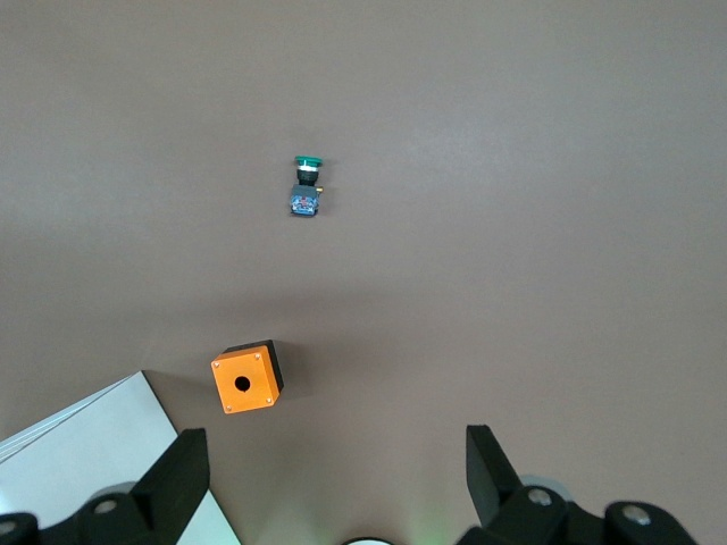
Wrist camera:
For this image, determine the depth of the green button at (306, 186). [inches] Answer in JSON.
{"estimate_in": 23.4}
For this image, determine the depth of the spot at pixel (702, 162). [inches] Answer in JSON.
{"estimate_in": 23.1}
For this image, determine the depth of the orange box at (247, 378). [inches] Answer in JSON.
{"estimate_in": 24.1}
For this image, determine the depth of the spot at pixel (361, 45). [inches] Answer in JSON.
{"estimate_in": 23.1}
For this image, determine the depth of the spot at pixel (354, 470). [inches] Answer in JSON.
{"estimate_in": 26.8}
